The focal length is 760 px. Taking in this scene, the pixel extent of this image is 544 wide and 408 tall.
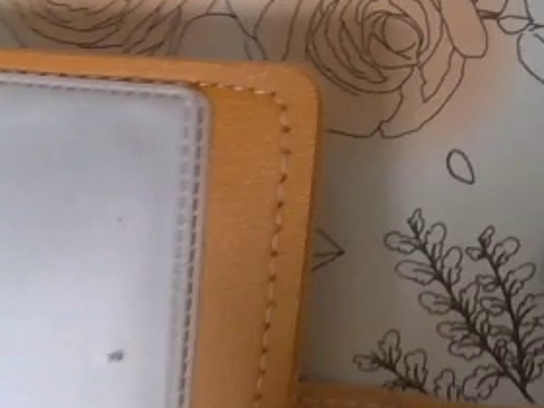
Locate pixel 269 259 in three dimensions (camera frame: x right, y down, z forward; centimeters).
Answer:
(-0.1, 0.7, 9.7)

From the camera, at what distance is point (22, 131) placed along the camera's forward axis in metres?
0.10

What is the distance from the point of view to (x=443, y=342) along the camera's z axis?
100mm

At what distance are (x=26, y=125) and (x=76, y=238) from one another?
16 mm

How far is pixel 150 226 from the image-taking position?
0.10 meters

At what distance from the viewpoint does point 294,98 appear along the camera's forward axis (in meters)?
0.10

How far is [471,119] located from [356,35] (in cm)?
1.8

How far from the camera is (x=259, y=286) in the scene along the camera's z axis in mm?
97

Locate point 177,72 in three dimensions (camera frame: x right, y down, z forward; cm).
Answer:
(-1.2, -1.6, 9.6)

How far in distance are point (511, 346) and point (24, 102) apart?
0.230 feet

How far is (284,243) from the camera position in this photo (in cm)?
9.7

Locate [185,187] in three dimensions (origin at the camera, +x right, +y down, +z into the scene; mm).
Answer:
(-11, -2, 96)

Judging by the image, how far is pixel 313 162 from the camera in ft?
0.31

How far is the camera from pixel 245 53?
104mm

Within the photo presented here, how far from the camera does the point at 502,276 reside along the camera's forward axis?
98 mm

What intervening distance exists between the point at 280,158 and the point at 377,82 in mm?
16

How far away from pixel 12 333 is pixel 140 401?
21mm

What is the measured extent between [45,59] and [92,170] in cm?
1.6
